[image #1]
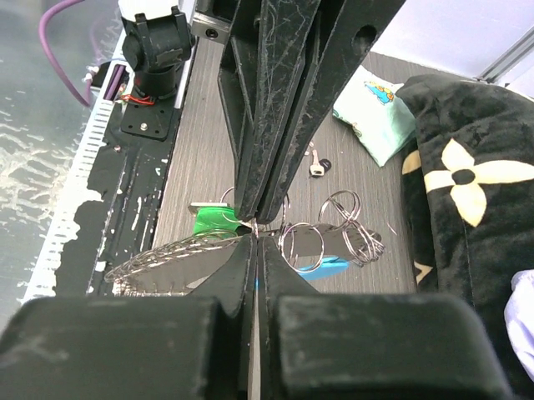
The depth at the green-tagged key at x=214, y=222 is 16.2 cm.
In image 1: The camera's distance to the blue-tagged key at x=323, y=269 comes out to 16.5 cm.
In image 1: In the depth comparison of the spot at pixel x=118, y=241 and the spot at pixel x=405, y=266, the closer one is the spot at pixel x=118, y=241.
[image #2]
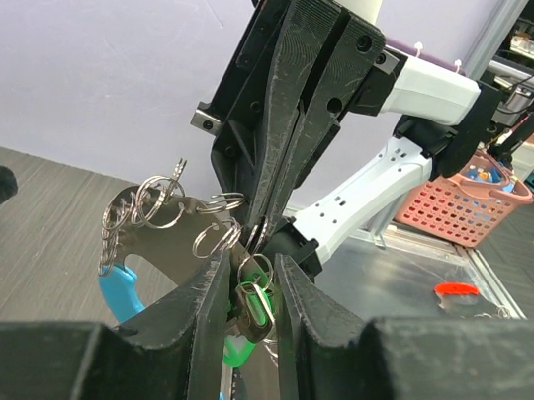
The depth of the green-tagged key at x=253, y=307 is 16.5 cm.
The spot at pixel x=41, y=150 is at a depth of 75.1 cm.
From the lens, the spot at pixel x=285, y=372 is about 9.4 cm away.
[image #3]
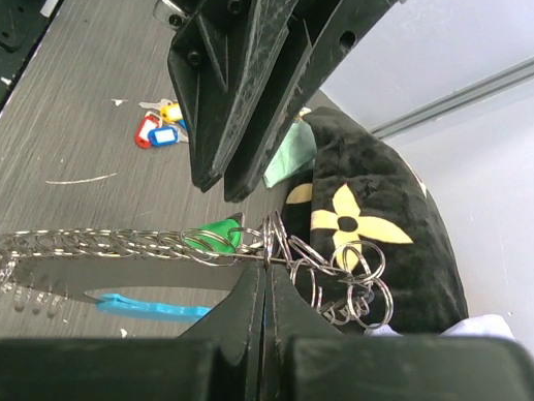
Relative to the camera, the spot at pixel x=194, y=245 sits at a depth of 15.5 cm.
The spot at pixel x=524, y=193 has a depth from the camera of 73.8 cm.
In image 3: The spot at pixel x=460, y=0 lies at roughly 73.8 cm from the camera.
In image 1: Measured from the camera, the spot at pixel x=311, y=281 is 48.1 cm away.
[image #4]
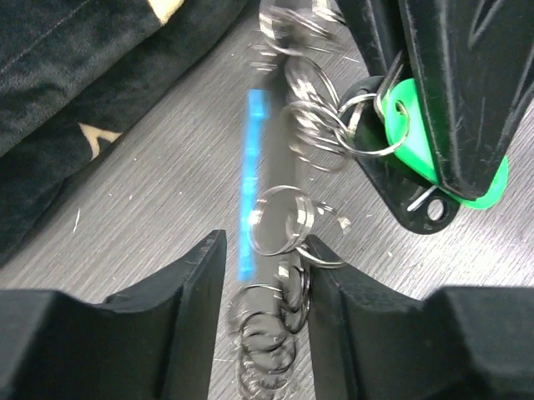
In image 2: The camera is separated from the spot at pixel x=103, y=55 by 67.0 cm.
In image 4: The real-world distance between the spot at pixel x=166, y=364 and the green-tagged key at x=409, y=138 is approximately 7.5 cm.
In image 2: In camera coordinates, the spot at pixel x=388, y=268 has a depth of 77.5 cm.
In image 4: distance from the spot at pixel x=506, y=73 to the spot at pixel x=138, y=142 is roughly 32.8 cm
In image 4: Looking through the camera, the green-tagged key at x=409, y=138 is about 8.1 cm away.
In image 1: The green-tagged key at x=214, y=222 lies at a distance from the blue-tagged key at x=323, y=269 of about 6.0 cm.
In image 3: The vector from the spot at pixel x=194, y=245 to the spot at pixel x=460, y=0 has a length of 78.7 cm.
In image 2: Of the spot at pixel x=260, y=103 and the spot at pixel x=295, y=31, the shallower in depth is the spot at pixel x=295, y=31.
